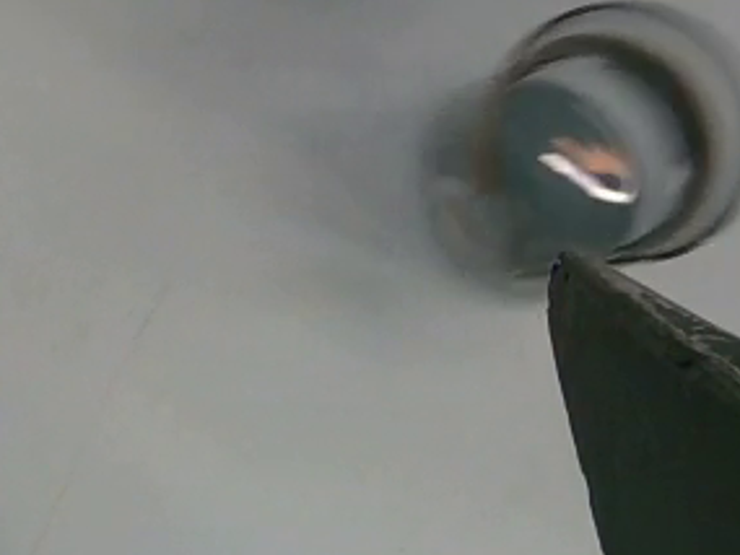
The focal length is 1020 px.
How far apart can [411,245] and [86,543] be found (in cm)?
17.0

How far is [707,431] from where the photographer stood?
105mm

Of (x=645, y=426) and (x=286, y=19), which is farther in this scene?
(x=286, y=19)

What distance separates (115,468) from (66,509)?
0.025 meters

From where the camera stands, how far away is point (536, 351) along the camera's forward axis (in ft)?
1.322

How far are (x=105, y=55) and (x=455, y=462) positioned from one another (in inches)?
8.36

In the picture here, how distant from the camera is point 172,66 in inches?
15.79

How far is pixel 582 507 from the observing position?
40.2 cm

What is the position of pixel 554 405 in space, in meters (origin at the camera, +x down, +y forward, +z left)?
(0.048, 0.402, -0.069)

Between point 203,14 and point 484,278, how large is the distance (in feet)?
0.507

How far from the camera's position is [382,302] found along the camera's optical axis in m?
0.401

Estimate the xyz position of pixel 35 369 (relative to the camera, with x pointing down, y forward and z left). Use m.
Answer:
(0.036, 0.395, 0.132)

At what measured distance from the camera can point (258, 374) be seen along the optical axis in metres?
0.399

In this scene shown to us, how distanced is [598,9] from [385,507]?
213 millimetres

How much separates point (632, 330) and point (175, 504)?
303 millimetres

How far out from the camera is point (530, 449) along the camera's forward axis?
402mm

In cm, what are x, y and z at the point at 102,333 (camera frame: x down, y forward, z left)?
(2.2, 39.7, 10.6)

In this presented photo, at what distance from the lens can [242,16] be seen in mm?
403

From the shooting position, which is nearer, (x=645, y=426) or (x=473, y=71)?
(x=645, y=426)

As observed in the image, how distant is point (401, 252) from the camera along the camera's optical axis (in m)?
0.402
